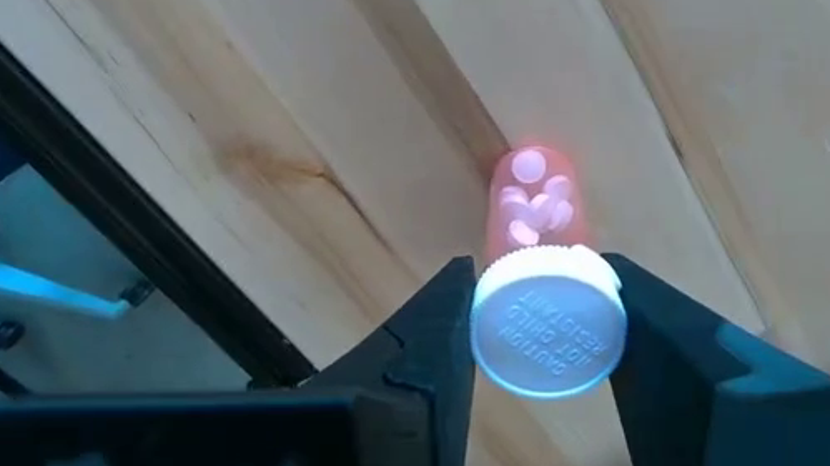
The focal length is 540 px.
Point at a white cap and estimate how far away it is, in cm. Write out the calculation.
Pixel: (548, 307)
Edges: (545, 246), (551, 397)
Size in the image = √((551 − 545)² + (397 − 246)²) = 151 px
True size ≈ 2.5 cm
Depth = focal length × true size / size in the image = 540 × 2.5 / 151 = 8.9 cm
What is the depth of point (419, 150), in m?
0.144
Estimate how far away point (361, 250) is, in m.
0.158
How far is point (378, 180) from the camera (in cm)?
14.8
